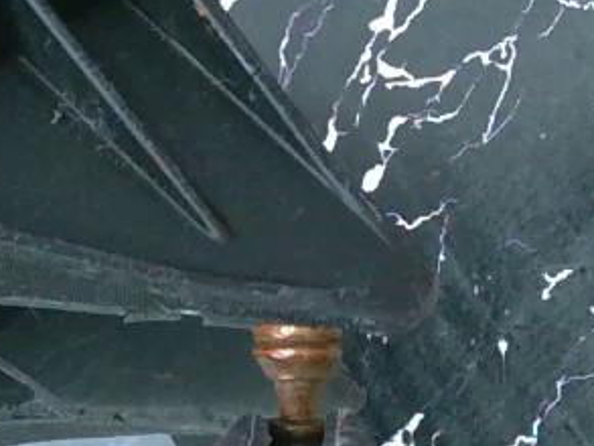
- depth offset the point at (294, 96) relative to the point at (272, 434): 289 millimetres.
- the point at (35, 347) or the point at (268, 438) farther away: The point at (35, 347).
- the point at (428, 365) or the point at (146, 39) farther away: The point at (428, 365).
